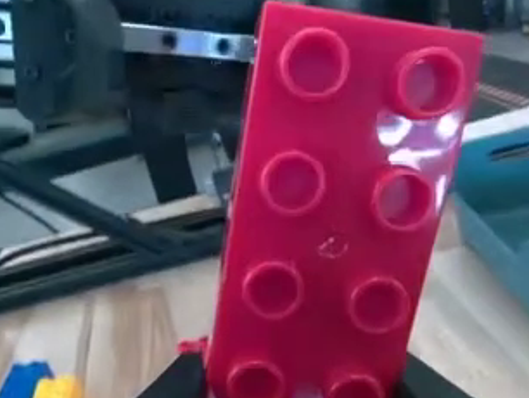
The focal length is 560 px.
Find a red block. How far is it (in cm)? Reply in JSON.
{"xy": [341, 220], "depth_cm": 8.7}
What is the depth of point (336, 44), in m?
0.08
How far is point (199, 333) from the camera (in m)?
0.48
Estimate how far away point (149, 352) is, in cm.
47.8
